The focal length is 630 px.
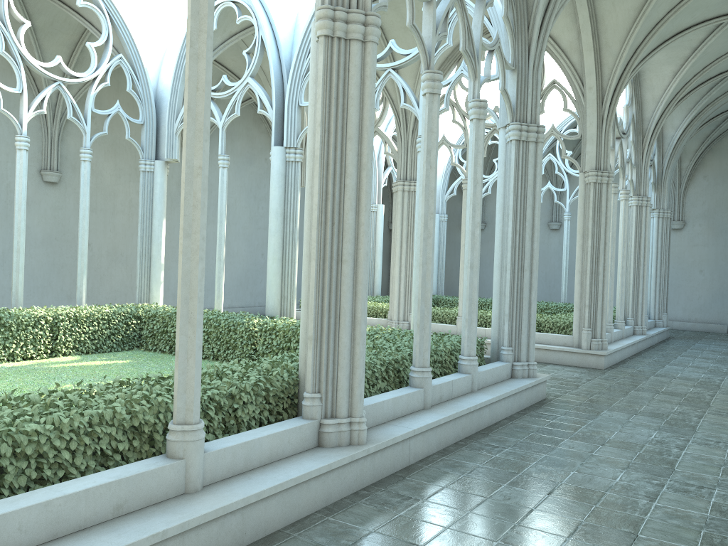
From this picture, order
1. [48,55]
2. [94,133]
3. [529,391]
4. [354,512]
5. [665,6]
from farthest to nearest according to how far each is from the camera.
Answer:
[94,133] → [48,55] → [665,6] → [529,391] → [354,512]

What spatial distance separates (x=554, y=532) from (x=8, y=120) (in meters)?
15.8

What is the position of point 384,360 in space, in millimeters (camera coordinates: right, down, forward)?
(233, 968, 7008)

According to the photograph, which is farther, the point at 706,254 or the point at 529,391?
the point at 706,254

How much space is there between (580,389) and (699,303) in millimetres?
15747

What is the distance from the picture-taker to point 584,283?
1315 cm

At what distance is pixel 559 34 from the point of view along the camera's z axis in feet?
42.3

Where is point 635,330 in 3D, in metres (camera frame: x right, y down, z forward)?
(7.27, 1.55, 16.86)

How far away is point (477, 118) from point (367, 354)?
10.9 feet

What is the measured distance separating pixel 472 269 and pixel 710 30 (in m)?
10.8

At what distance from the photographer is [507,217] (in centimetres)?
928

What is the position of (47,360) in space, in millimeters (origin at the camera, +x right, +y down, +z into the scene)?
(-5420, 1506, 10812)

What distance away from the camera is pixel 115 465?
168 inches

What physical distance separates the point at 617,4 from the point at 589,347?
673 cm

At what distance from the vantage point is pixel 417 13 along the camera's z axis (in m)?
13.8

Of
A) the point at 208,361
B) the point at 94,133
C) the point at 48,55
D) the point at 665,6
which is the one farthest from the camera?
the point at 94,133

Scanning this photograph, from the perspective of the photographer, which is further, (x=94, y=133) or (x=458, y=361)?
(x=94, y=133)

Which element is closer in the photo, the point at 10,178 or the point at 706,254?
the point at 10,178

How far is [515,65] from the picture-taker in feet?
30.1

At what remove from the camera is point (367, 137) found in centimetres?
541

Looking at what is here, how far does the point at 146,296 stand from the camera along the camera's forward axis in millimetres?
13915

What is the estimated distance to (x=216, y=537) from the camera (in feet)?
13.0

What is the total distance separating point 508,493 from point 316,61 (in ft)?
13.5
